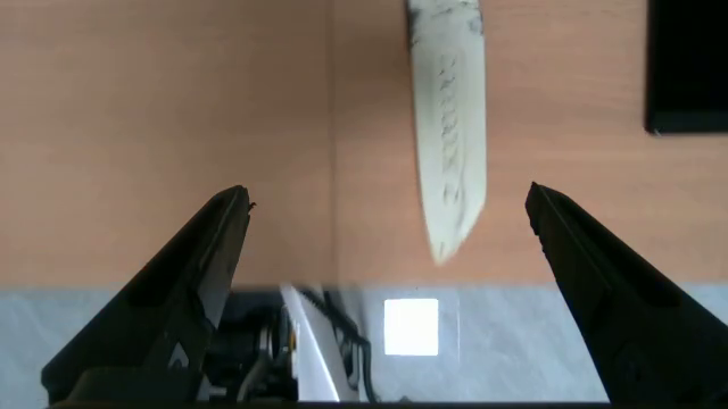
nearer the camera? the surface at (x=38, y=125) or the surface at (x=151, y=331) the surface at (x=151, y=331)
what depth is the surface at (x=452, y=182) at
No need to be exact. roughly 25 centimetres
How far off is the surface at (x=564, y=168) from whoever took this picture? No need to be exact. roughly 25 centimetres
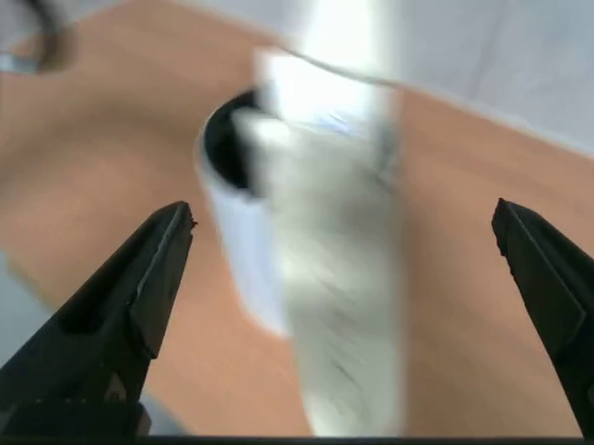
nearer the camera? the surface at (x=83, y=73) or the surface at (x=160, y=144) the surface at (x=160, y=144)
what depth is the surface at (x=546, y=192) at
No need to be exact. roughly 51 centimetres
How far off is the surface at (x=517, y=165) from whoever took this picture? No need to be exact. roughly 55 centimetres
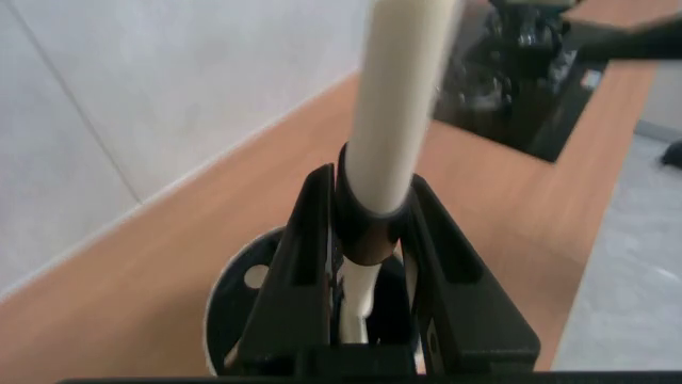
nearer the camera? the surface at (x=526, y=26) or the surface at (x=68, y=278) the surface at (x=68, y=278)
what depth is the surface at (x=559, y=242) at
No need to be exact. roughly 48 centimetres
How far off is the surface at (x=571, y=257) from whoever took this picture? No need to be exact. roughly 46 centimetres
